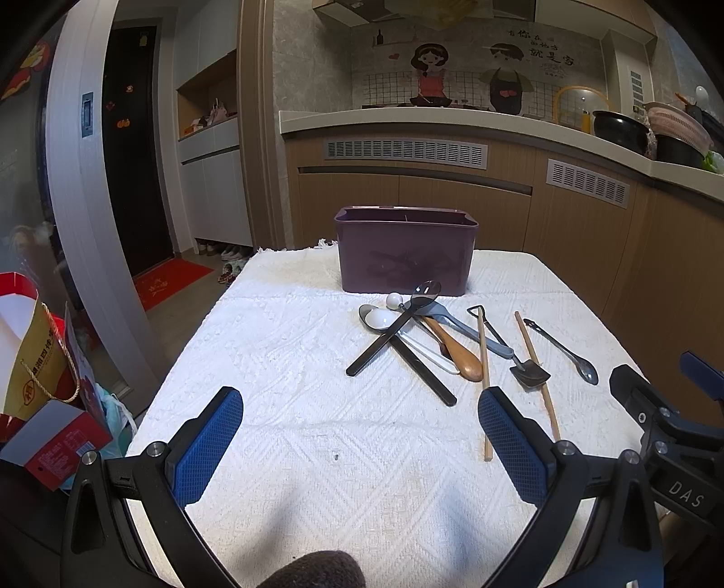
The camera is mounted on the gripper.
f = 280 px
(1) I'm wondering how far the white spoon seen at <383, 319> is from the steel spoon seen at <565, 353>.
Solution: Approx. 23.5 cm.
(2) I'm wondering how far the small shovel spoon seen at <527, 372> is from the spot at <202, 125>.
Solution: Approx. 239.6 cm.
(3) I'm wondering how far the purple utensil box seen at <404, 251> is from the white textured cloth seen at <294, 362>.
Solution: Approx. 19.5 cm.
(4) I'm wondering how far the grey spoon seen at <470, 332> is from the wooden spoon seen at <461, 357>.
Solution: Approx. 4.8 cm.
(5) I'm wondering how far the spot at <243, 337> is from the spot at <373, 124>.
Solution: Approx. 84.6 cm.
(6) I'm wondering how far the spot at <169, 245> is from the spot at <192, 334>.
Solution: Approx. 133.0 cm.
